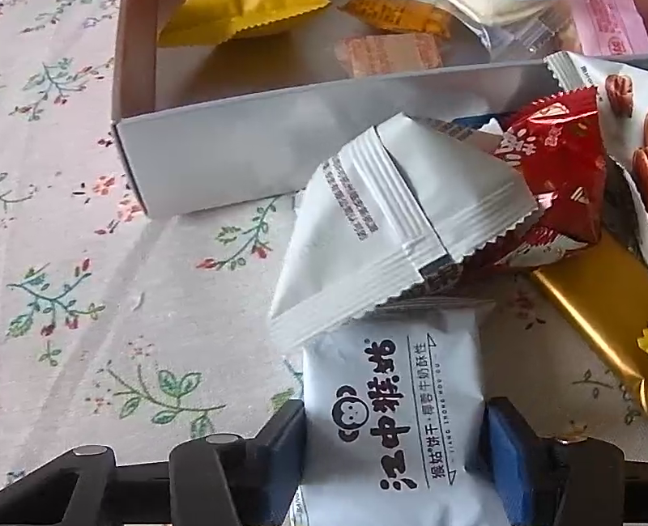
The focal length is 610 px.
Determine whether the white biscuit packet at (399, 436) or the pink packet at (603, 11) is closer to the camera.
Options: the white biscuit packet | the pink packet
the white biscuit packet
Give me the range from the camera to the spot at pixel (368, 393).
Options: 14 centimetres | 9 centimetres
14 centimetres
Who is nearer to the camera, the flat gold bar wrapper at (609, 322) or the larger white pillow packet at (390, 226)?
Options: the flat gold bar wrapper | the larger white pillow packet
the larger white pillow packet
From the camera, how far is the small orange packet at (399, 6)?
Options: 47 centimetres | 89 centimetres | 168 centimetres | 25 centimetres
25 centimetres
what depth is the spot at pixel (629, 269) at
Options: 18 centimetres | 11 centimetres
18 centimetres
